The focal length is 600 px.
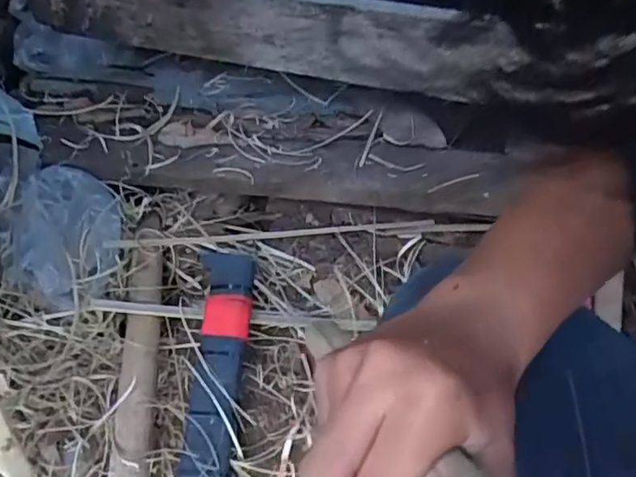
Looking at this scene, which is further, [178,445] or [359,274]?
[359,274]

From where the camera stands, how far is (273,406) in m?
0.791

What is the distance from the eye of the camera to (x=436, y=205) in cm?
92.1

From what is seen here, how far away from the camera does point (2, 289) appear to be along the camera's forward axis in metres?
0.839

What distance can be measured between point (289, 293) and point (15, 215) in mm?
429

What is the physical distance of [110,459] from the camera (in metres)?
0.654

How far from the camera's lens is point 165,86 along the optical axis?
1063 millimetres

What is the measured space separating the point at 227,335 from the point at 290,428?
14.6 cm

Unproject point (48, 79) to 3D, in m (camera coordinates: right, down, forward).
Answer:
(-0.487, -0.288, 1.096)

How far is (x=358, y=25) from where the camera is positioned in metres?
0.814

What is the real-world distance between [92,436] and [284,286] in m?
0.350

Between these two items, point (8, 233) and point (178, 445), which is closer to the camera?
point (178, 445)

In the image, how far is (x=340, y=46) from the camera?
32.83 inches

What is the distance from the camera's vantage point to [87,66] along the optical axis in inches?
42.96

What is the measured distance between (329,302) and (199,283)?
19.9cm

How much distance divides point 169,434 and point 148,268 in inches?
9.68

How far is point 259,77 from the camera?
42.01 inches

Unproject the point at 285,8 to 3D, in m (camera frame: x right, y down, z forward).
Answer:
(-0.046, -0.320, 0.840)

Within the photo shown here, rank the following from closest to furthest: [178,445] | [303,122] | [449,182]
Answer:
[178,445] < [449,182] < [303,122]

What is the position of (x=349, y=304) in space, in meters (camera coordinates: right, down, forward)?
(0.048, 0.101, 0.919)

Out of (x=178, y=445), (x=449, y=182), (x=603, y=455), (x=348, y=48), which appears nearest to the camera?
(x=603, y=455)

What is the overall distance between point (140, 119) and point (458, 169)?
1.762ft
